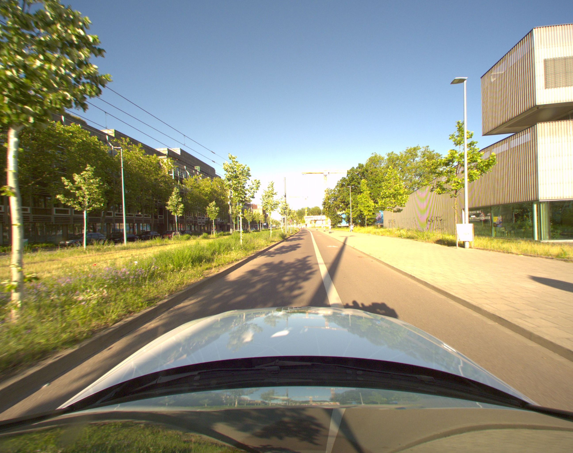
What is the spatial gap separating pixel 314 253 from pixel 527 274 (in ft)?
26.3

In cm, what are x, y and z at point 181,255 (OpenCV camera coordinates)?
(-367, 101, 721)

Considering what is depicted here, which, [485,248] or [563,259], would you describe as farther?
[485,248]

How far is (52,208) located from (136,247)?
99.5 ft

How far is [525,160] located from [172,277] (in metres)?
21.6

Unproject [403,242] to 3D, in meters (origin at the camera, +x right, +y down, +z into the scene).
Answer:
(8.03, 1.22, 15.27)

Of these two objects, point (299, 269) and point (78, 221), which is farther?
point (78, 221)

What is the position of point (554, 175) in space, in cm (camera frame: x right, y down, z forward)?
(1661, -310, 1351)

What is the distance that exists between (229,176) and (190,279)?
828 cm

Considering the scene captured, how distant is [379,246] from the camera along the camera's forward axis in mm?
13801

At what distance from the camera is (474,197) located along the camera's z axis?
19.5m

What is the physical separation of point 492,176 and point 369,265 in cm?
1702

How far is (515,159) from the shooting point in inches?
598

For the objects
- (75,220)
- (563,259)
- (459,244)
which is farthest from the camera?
(75,220)

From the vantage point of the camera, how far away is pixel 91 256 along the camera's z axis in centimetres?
1153

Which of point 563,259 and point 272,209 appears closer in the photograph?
point 563,259

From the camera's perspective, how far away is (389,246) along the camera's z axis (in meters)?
13.6

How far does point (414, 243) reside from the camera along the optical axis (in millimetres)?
14319

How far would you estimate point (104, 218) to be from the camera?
35.3m

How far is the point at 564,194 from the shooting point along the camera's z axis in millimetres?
13407

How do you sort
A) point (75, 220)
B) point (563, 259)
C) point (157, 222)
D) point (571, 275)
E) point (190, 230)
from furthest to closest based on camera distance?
point (190, 230) > point (157, 222) > point (75, 220) > point (563, 259) > point (571, 275)

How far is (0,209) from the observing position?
1097 inches

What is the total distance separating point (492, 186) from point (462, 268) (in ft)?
52.3
